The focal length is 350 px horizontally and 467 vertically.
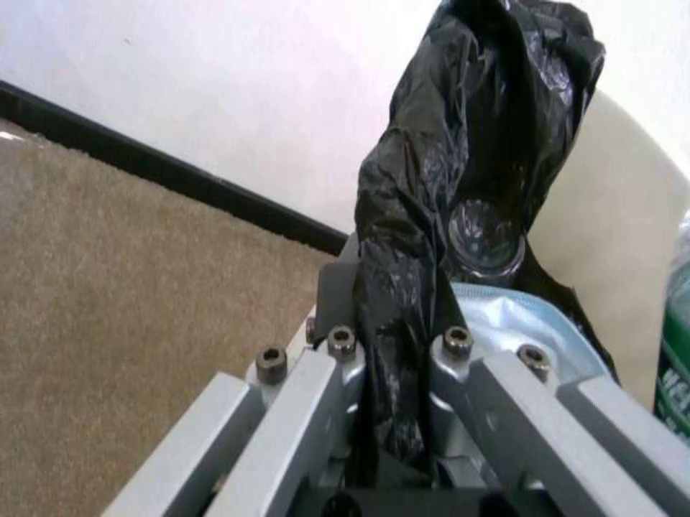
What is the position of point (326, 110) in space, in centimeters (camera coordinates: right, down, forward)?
(-2.6, -16.0, 51.4)

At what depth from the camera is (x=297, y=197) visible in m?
0.62

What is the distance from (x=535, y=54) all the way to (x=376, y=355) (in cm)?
10.0

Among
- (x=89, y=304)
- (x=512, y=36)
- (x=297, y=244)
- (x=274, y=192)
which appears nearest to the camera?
(x=512, y=36)

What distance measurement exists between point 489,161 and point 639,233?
12.8cm

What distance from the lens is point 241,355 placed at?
0.55 m

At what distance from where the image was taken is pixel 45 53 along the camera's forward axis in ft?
1.42

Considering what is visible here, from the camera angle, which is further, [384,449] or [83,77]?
[83,77]

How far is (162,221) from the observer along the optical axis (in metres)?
0.55

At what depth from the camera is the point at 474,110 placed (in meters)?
0.13

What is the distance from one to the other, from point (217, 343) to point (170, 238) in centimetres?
14.5

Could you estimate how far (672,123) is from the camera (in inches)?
22.27

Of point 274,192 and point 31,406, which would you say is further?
point 274,192

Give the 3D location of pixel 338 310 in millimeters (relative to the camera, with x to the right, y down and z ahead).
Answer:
(-2, 12, 104)

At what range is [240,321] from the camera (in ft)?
1.86

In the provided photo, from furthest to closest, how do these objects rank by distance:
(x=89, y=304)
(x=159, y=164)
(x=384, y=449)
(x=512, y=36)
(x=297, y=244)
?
(x=297, y=244), (x=159, y=164), (x=89, y=304), (x=512, y=36), (x=384, y=449)

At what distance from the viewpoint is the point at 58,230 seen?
0.46 m

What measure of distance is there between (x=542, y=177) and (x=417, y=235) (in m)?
0.08

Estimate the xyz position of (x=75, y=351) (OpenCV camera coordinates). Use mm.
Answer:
(-326, 86, 423)

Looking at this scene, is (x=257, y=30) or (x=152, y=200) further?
(x=152, y=200)

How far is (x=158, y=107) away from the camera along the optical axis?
49.2cm

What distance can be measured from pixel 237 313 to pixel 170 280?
0.11 metres

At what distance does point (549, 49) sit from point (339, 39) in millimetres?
364
